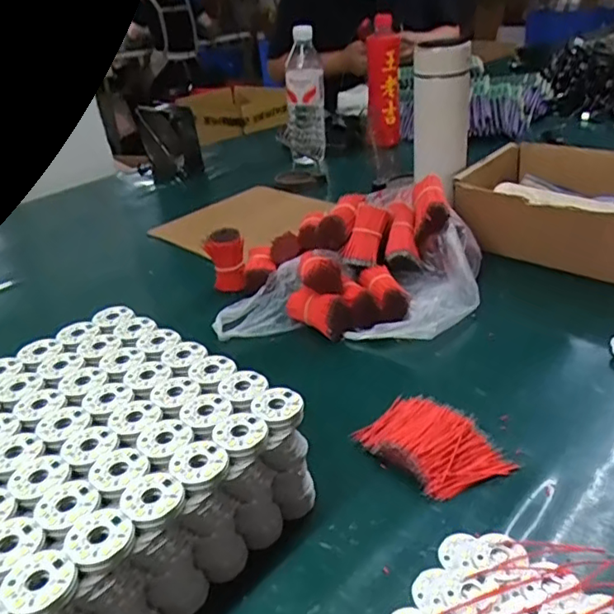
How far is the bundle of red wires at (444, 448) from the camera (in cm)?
43.1
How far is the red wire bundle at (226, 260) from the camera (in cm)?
66.4
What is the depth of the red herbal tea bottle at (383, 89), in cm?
109.7
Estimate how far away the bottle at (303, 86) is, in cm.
102.0
